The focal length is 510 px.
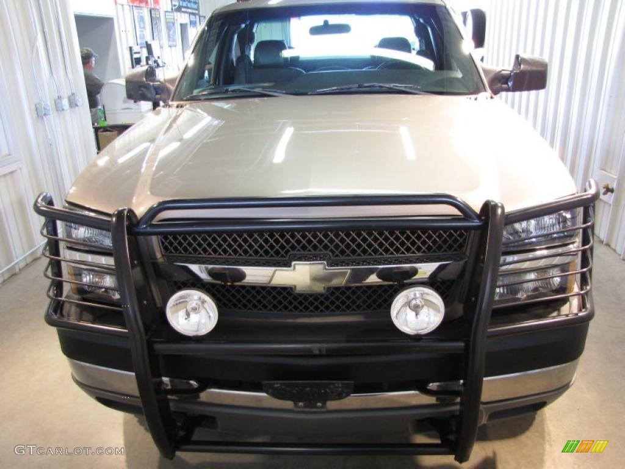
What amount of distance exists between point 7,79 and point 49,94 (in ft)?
2.15

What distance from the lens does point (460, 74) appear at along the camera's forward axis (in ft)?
8.80

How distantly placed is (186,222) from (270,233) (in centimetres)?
25

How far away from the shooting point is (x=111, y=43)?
327 inches

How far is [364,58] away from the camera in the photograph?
2.87m

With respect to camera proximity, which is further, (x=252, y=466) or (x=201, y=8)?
(x=201, y=8)

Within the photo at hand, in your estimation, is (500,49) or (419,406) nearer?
(419,406)

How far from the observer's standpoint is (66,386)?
8.73 feet

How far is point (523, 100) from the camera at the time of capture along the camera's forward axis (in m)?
6.61

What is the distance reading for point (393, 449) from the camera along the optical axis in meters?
1.63

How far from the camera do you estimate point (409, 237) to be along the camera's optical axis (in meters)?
1.54

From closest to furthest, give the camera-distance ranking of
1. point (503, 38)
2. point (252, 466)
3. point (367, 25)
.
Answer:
point (252, 466) → point (367, 25) → point (503, 38)

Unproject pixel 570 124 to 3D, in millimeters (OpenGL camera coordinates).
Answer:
(2542, 1086, -5008)

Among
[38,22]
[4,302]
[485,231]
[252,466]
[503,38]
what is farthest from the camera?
[503,38]

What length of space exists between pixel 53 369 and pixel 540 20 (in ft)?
20.0

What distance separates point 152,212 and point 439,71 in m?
1.89

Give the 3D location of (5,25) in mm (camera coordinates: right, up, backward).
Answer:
(-2366, 1605, -3912)

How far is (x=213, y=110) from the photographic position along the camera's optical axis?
2.41 m

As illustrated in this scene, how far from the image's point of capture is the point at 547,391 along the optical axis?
1690 millimetres

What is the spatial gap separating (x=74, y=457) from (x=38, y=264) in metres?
2.50

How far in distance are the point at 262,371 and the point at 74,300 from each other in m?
0.67

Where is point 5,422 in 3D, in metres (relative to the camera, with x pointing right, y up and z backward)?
(-1.45, -0.89, -2.41)

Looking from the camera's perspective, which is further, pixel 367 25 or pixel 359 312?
pixel 367 25
